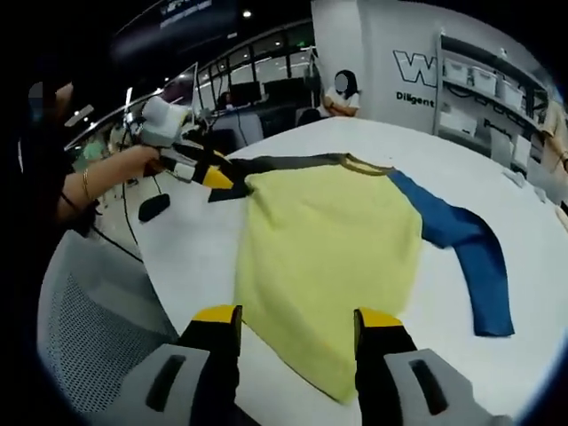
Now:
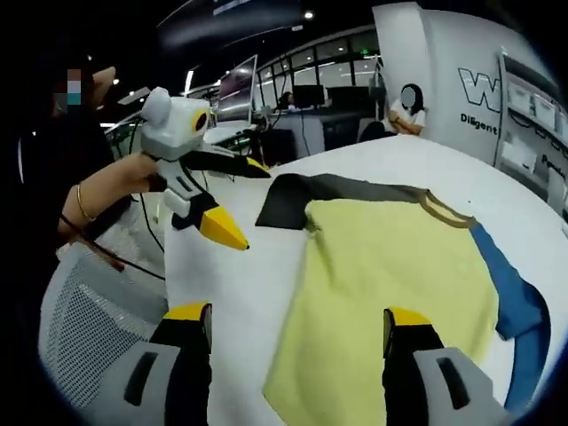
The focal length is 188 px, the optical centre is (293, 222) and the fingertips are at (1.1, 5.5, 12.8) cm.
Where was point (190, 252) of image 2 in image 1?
[159, 231]
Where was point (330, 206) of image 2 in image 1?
[264, 176]
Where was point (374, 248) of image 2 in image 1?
[302, 198]
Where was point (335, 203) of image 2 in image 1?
[269, 174]
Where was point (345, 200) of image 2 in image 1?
[277, 170]
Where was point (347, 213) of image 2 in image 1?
[279, 179]
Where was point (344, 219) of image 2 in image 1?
[278, 184]
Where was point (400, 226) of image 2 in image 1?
[325, 182]
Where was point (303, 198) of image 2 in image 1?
[243, 174]
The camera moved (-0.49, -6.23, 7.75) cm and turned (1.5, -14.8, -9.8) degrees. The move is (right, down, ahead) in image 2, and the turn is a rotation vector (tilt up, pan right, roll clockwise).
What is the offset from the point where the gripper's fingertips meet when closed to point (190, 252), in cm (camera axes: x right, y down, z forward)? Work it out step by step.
In image 1: (159, 231)
Lens distortion: too large to triangulate
Depth ≈ 28.8 cm
Right of the camera ≈ -17.9 cm
Down from the camera ≈ 5.2 cm
From the fingertips = (right, down, depth) − fingertips = (-17.9, 5.2, 28.8) − (1.1, 5.5, 12.8) = (-19.0, -0.3, 16.0) cm
If I closed now, would that point be between the fingertips? no
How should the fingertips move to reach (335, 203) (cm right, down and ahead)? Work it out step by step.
In image 1: (269, 174)
Lens distortion: too large to triangulate
Depth ≈ 33.0 cm
Right of the camera ≈ 7.6 cm
Down from the camera ≈ -3.4 cm
From the fingertips = (right, down, depth) − fingertips = (7.6, -3.4, 33.0) − (1.1, 5.5, 12.8) = (6.5, -8.9, 20.2) cm
If I closed now, would that point be between the fingertips? no
